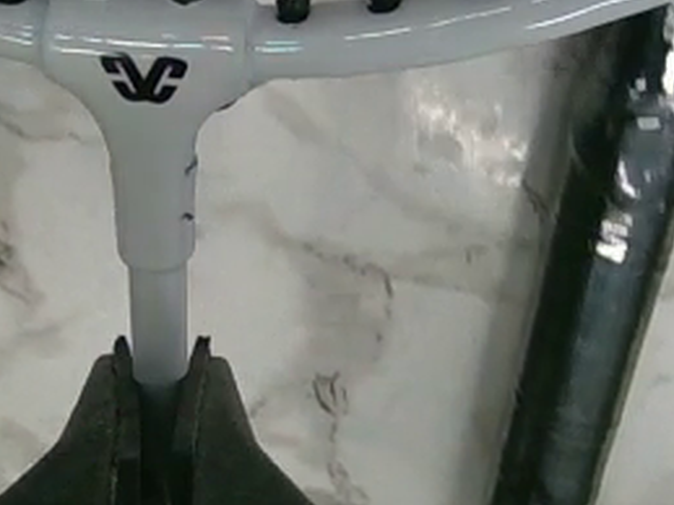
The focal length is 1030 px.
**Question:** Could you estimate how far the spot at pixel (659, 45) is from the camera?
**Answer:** 0.195m

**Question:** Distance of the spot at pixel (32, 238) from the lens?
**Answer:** 0.235m

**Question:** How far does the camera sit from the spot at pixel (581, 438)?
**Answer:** 0.241m

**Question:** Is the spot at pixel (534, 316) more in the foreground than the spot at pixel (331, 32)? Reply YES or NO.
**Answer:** NO

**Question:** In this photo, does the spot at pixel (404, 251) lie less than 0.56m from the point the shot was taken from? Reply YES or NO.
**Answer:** YES

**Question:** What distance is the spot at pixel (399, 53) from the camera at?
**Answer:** 0.095m

